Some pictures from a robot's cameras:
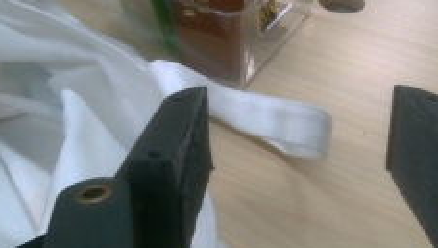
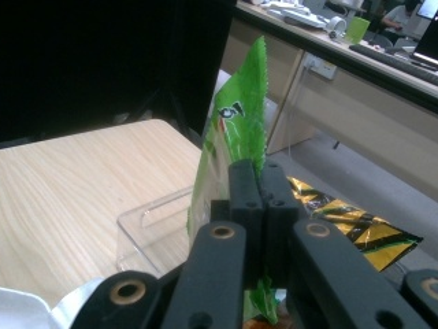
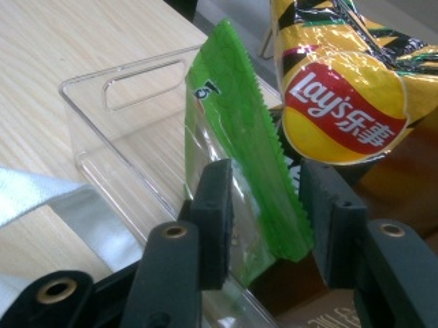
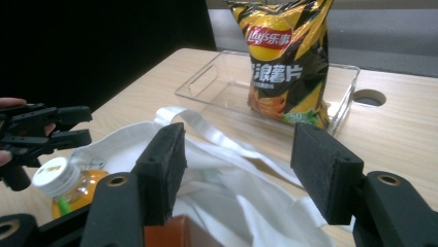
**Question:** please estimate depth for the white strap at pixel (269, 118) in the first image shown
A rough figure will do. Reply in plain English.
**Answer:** Maybe 21 cm.

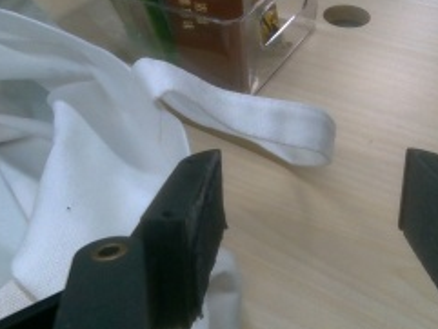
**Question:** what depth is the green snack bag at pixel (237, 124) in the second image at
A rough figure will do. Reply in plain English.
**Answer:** It's 14 cm away.

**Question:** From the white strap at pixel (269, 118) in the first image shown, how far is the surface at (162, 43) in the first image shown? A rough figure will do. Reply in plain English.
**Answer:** Around 17 cm, point to point.

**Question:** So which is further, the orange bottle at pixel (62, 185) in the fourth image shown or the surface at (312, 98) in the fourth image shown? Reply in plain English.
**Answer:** The surface at (312, 98) in the fourth image shown is more distant.

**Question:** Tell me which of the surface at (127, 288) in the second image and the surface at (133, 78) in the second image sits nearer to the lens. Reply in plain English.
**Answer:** The surface at (127, 288) in the second image, I think.

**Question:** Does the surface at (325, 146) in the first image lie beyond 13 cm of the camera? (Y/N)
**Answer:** Y

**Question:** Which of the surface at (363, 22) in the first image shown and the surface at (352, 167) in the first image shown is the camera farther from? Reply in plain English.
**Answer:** I think the surface at (363, 22) in the first image shown.

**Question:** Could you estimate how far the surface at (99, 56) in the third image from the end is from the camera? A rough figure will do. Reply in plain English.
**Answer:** The surface at (99, 56) in the third image from the end sits about 35 cm away.

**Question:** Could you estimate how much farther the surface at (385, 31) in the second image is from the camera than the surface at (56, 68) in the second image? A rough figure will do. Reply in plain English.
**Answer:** by 267 cm

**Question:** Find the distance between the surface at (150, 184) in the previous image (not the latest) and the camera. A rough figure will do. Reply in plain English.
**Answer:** I'd estimate 7 cm.

